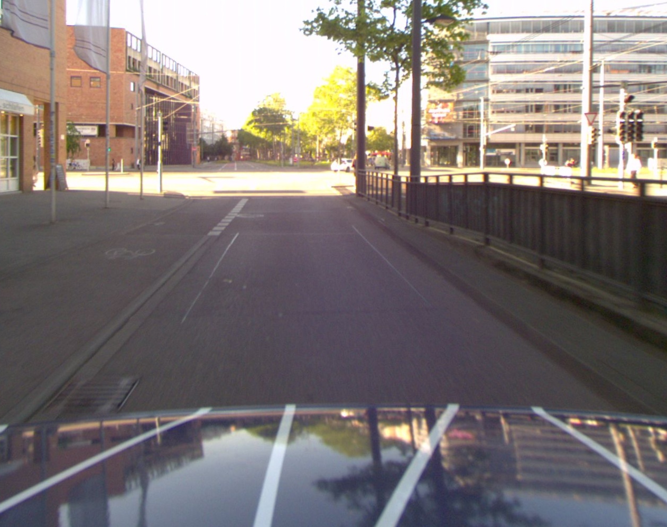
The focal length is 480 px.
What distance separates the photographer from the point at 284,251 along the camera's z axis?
8736 millimetres

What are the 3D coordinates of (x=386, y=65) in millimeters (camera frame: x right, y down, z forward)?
(1719, -6354, 14794)

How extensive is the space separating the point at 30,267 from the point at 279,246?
4161mm

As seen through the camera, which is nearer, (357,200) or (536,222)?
(536,222)

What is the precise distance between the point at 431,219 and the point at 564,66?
82.3m

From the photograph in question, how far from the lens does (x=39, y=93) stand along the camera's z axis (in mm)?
17429

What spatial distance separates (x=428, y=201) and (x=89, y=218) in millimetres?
8846

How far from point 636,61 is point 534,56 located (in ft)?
53.0

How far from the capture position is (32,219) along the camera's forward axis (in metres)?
11.6

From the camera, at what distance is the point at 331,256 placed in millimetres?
8504

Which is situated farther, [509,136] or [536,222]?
[509,136]

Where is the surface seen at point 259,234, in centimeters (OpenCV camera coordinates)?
(-163, -64, 1049)

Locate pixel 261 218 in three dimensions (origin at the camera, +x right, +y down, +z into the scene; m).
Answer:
(-1.99, -1.25, 13.19)

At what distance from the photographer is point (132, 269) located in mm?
7207

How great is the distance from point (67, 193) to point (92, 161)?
51.7 m

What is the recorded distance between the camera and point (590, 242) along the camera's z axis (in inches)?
170

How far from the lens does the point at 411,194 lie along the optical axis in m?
10.2

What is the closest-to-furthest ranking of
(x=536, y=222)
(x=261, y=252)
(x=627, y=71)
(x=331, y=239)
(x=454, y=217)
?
1. (x=536, y=222)
2. (x=454, y=217)
3. (x=261, y=252)
4. (x=331, y=239)
5. (x=627, y=71)

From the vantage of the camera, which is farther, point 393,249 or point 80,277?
point 393,249

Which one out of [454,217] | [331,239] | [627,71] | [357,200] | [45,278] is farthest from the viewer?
[627,71]

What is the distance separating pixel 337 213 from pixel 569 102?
256 feet

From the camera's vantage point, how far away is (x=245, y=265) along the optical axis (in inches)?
301

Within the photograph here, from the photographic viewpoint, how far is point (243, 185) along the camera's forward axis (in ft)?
86.7
